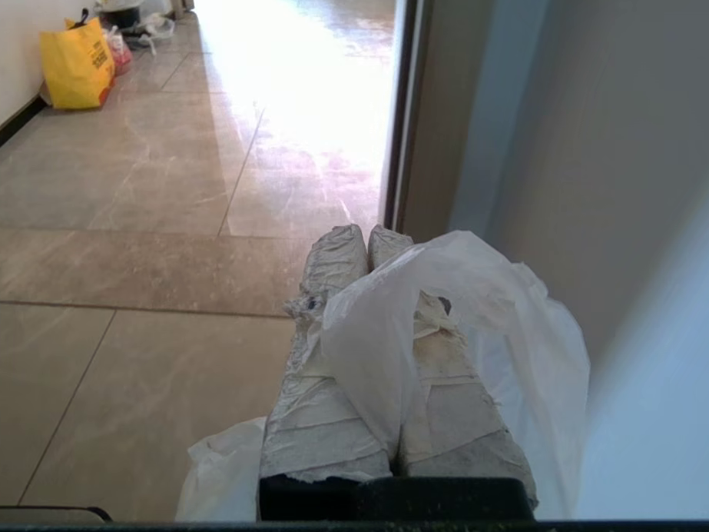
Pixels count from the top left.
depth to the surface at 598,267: 0.489 metres
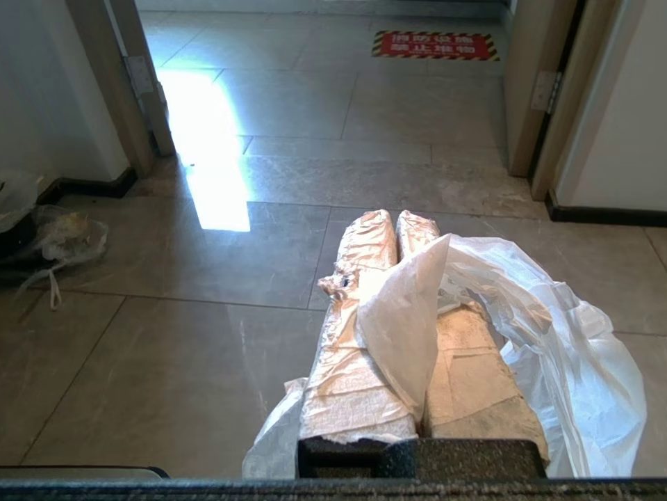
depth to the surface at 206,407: 0.815 metres
